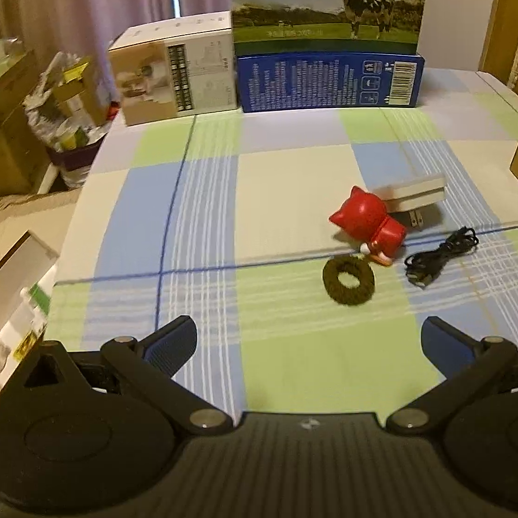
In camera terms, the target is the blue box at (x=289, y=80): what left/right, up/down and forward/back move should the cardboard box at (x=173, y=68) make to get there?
Right 158mm, then down 13mm, then forward 41mm

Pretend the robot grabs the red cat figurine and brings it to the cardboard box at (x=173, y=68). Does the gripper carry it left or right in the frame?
Left

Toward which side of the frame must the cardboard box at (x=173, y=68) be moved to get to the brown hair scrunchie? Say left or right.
Right

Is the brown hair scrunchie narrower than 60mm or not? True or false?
True

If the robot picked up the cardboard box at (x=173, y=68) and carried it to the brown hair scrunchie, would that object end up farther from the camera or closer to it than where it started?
Closer

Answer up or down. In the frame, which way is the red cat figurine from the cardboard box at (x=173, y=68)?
Down

